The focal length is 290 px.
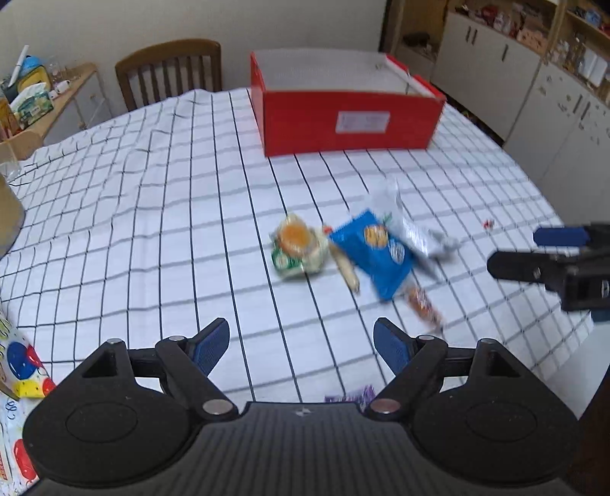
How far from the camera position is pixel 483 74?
5.152ft

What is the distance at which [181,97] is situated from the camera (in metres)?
0.486

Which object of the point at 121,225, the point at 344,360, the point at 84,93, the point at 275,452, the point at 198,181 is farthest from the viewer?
the point at 84,93

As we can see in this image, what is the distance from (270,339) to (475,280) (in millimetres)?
245

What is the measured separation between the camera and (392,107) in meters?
0.352

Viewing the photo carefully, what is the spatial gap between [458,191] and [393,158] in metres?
0.115

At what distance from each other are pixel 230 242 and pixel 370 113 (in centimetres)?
25.7

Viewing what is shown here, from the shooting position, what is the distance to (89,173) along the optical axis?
1.221 feet

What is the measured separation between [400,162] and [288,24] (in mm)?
985

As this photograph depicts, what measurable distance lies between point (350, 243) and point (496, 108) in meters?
2.265

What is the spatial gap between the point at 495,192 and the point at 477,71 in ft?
6.966

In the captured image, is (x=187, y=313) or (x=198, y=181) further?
(x=198, y=181)

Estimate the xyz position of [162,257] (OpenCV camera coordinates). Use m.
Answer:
(-0.154, 0.003, 0.291)

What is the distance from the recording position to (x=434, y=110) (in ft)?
1.195

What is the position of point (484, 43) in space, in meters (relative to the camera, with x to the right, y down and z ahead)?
(1.419, -1.636, 1.402)

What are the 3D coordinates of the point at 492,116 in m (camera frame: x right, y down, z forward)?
(1.497, -1.081, 1.681)

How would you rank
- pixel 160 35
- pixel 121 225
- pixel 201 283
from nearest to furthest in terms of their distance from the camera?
pixel 201 283 < pixel 121 225 < pixel 160 35

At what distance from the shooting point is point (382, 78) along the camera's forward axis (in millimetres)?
504

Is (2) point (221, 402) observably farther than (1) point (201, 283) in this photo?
No

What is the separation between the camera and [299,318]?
0.264m

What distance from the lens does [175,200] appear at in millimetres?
341

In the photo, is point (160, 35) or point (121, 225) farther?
point (160, 35)

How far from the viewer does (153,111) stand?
0.476 meters
